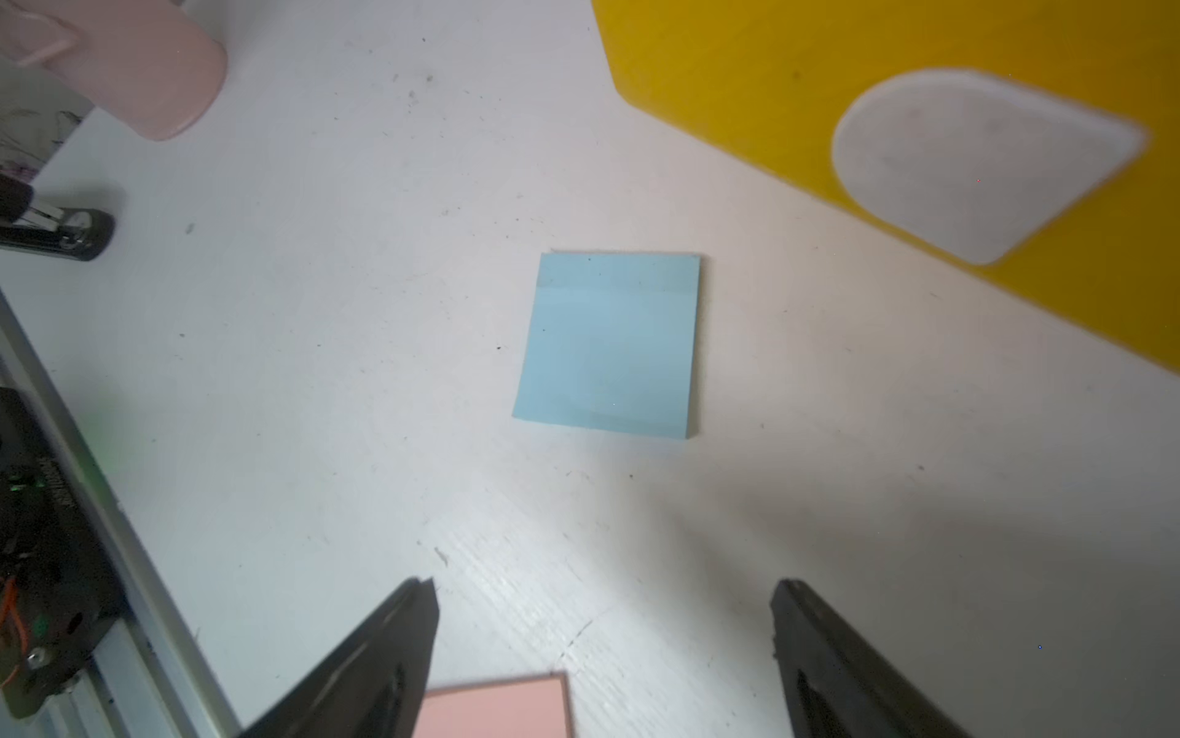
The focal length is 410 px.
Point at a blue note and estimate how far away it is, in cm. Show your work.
Pixel: (612, 331)
Edge pixels: (600, 428), (613, 254)
Apparent span = √((613 − 600)² + (428 − 254)²) = 174 px
True span ≈ 7.7 cm
Depth = focal length × true span ÷ apparent span = 410 × 7.7 ÷ 174 = 18.1 cm
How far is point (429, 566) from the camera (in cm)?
18.7
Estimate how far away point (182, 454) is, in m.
0.234
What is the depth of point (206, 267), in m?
0.265
